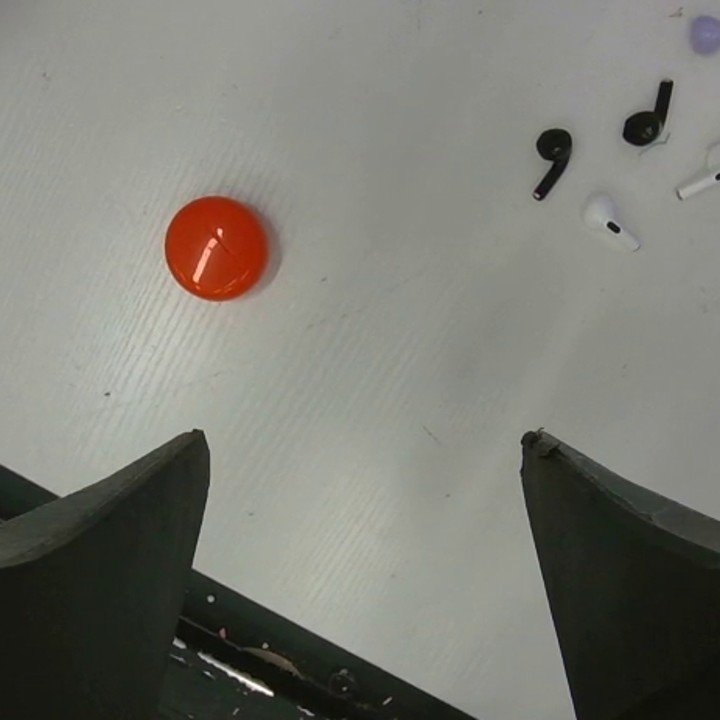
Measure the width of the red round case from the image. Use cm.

5.0cm

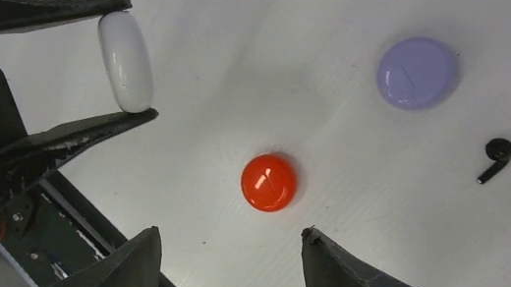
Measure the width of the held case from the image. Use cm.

2.0cm

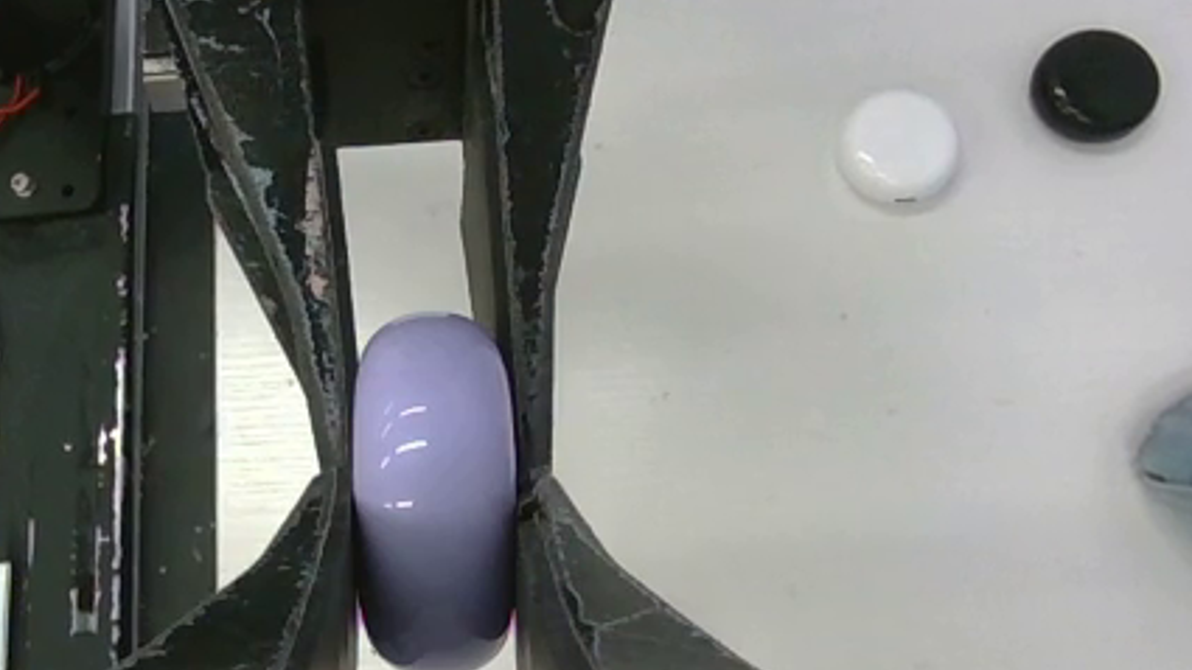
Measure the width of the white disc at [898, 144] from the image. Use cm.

4.7cm

